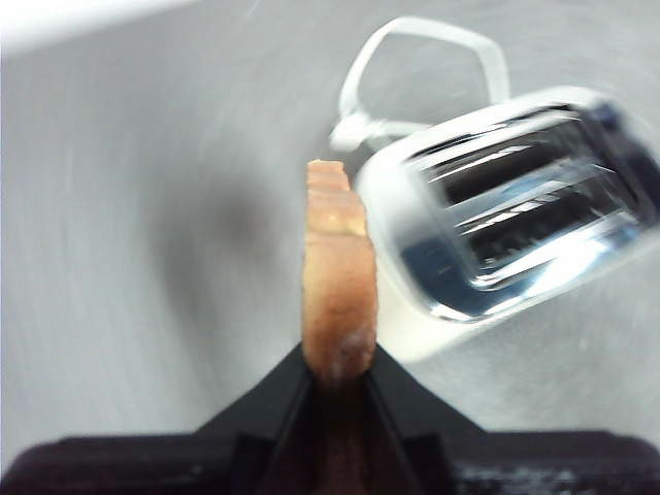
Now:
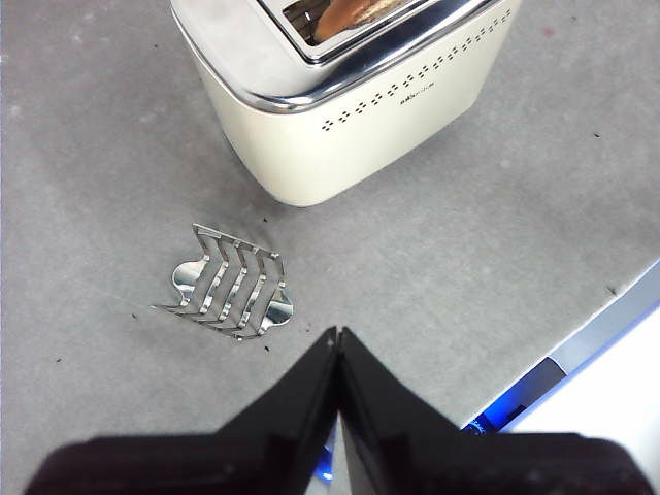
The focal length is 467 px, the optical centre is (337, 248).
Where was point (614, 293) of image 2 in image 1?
out of view
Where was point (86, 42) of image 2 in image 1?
[205, 159]
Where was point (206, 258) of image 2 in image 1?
hidden
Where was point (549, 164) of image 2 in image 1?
[621, 349]
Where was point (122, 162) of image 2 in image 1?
[229, 285]
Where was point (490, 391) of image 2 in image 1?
out of view
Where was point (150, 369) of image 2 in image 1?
out of view
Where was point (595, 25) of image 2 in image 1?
out of view
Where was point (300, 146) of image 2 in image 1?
[442, 341]
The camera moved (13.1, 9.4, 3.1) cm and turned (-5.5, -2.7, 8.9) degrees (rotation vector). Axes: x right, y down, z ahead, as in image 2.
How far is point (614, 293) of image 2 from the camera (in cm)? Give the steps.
Match in image 1: out of view, so can't triangulate
Estimated depth ≈ 43.4 cm
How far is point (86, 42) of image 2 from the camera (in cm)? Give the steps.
Match in image 1: (205, 159)
Lens distortion: small
With the camera's turn undone = (205, 159) rotated by (5.5, 2.7, -8.9) degrees = (210, 133)
Disparity in x = 210 - 86 = 124 px
Pixels from centre = 210 - 337 = -127 px
Depth = (focal length × move right - pixels from centre × move ahead) / disparity = (467 × 13.1 - (-127) × 3.1) / 124 = (6117.7 - (-393.7)) / 124 = 6511.4 / 124 = 52.5 cm
